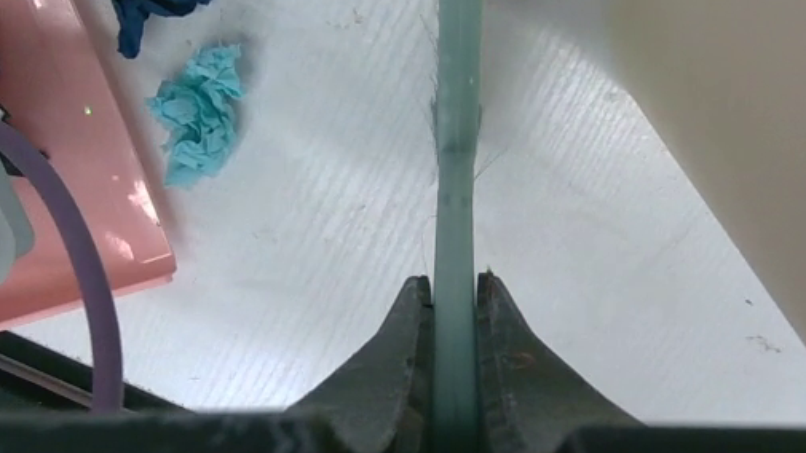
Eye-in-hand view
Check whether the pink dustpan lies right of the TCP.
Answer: no
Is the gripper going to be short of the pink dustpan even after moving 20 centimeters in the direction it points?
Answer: no
